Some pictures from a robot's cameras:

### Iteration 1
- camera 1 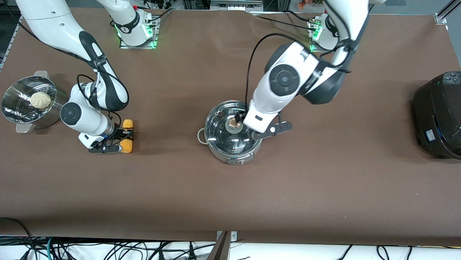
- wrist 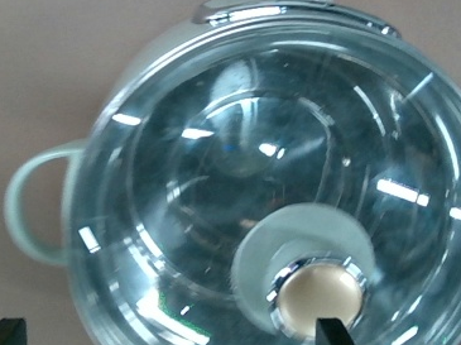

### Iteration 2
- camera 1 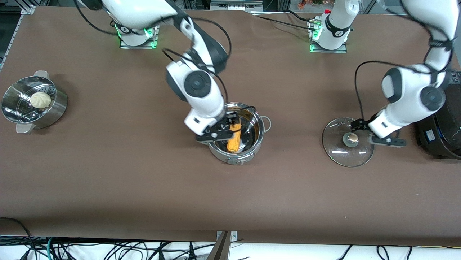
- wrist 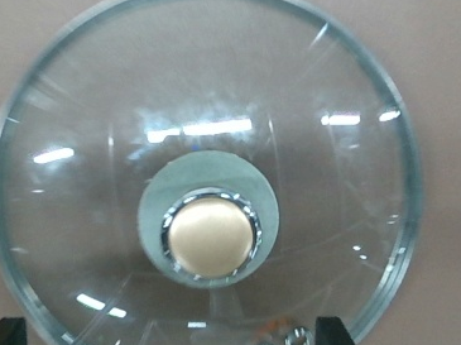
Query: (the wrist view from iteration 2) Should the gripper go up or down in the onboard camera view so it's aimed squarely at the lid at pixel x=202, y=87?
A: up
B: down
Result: A
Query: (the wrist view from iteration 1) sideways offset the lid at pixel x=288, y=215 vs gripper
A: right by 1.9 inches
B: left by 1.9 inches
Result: A
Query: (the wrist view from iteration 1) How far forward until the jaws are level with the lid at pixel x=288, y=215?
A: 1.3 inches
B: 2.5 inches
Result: B
